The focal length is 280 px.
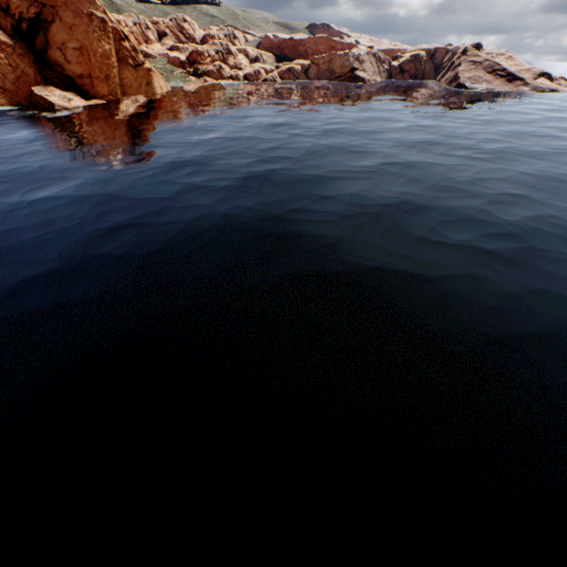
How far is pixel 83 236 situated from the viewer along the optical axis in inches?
649

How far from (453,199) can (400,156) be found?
1090 centimetres

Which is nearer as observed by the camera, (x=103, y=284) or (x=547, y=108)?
(x=103, y=284)

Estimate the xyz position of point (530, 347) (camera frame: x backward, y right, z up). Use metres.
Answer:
(-10.84, 9.44, -2.46)

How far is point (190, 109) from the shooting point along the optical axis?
4903cm

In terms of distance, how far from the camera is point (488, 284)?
1373 centimetres

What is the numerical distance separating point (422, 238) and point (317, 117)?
1466 inches

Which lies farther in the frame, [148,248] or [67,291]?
[148,248]

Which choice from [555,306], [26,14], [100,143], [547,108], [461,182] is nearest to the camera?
[555,306]

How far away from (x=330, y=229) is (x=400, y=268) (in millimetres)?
5023

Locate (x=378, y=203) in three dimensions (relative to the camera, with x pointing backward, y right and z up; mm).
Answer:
(-20641, 6934, 5837)

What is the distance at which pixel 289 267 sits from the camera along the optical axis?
47.5 feet

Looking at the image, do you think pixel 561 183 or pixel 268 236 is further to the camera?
pixel 561 183

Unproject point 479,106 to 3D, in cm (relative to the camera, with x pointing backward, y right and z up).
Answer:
(-5706, 3950, 3557)

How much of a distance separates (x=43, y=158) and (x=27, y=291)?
22.4m

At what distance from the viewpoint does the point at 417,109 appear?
53219mm

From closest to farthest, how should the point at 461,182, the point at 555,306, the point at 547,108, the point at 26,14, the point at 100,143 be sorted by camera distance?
the point at 555,306 → the point at 461,182 → the point at 100,143 → the point at 26,14 → the point at 547,108

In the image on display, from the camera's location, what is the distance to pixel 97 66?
5272cm

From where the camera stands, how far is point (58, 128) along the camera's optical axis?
121ft

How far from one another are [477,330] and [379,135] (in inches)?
1324

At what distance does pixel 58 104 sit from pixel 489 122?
70067 millimetres

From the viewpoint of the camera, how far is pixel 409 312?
12.2 m

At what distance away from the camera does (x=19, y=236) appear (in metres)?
16.4
